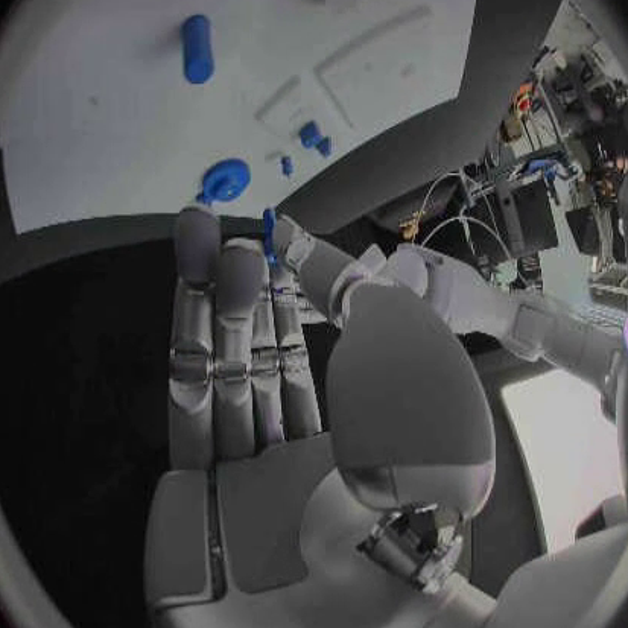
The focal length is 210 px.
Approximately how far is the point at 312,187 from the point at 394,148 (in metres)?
0.17

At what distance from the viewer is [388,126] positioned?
24.3cm

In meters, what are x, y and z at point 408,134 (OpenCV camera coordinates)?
(0.160, -0.248, 0.276)

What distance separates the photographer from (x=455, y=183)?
95.4 centimetres

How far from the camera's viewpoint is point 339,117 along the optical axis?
0.20 meters

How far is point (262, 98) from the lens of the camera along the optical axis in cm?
14.1

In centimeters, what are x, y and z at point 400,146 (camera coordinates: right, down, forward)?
(15.9, -25.1, 31.1)

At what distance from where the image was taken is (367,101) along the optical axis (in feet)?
0.59

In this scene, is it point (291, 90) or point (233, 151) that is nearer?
point (291, 90)

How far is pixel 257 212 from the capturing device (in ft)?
1.17

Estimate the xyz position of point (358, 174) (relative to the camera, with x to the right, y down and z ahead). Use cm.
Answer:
(9.0, -23.1, 37.7)

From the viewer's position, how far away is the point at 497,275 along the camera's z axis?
1.48 m

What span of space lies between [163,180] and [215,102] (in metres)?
0.09

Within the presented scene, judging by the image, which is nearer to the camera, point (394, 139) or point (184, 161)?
point (184, 161)

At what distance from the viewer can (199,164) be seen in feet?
0.59

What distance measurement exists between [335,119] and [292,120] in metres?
0.06

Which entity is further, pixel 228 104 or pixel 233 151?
pixel 233 151

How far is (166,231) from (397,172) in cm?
49.5

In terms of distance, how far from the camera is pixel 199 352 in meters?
0.08

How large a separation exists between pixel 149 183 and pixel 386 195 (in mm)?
610

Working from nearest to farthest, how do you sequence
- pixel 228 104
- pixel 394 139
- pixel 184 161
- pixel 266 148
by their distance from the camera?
pixel 228 104, pixel 184 161, pixel 266 148, pixel 394 139

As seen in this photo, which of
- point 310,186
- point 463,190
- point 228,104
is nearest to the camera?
point 228,104

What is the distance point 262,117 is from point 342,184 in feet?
0.91
